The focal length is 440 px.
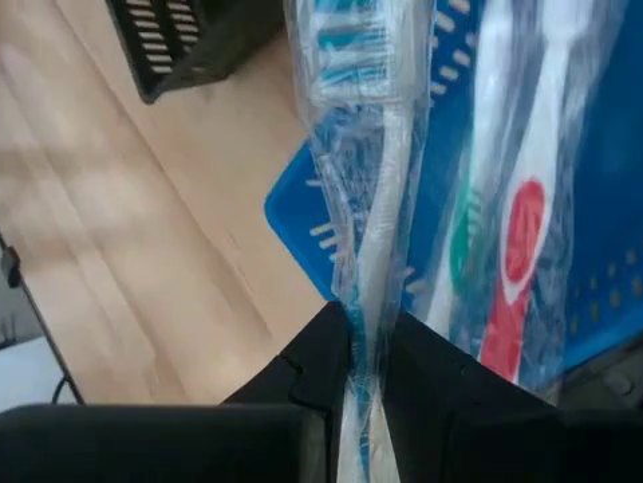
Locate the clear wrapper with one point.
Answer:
[358, 337]

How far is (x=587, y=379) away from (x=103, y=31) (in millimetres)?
381

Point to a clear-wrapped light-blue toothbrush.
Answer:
[365,176]

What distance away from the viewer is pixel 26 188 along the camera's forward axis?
48.2cm

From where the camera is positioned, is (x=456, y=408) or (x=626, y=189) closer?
(x=456, y=408)

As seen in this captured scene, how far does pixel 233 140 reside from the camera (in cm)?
26.8

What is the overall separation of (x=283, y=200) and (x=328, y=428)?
0.127m

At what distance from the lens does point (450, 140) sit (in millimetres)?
178

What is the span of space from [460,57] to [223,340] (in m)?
0.241

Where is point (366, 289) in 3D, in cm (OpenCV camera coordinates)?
(1.0, 1.0, 9.4)

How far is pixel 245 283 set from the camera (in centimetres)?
28.6

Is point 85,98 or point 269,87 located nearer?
point 269,87

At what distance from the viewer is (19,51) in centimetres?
42.6

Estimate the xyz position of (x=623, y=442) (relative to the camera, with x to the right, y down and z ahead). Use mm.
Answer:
(24, 16, 33)

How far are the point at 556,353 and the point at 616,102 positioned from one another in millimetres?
89

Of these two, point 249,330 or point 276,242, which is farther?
point 249,330

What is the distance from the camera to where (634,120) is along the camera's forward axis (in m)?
0.145

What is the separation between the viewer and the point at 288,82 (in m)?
0.234

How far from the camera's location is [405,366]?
0.261ft
